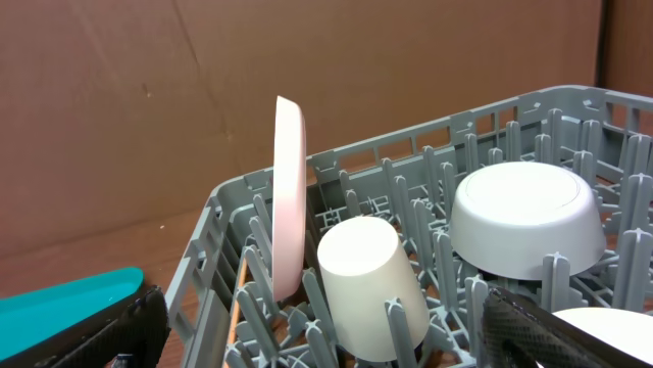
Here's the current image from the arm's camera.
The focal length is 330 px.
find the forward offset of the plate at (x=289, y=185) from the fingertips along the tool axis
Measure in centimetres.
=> 13.4
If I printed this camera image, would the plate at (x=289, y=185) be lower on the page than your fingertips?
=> no
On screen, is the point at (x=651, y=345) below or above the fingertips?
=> below
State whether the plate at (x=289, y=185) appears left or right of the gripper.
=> left
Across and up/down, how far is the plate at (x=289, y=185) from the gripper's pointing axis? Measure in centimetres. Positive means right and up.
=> [-2.4, -2.5]
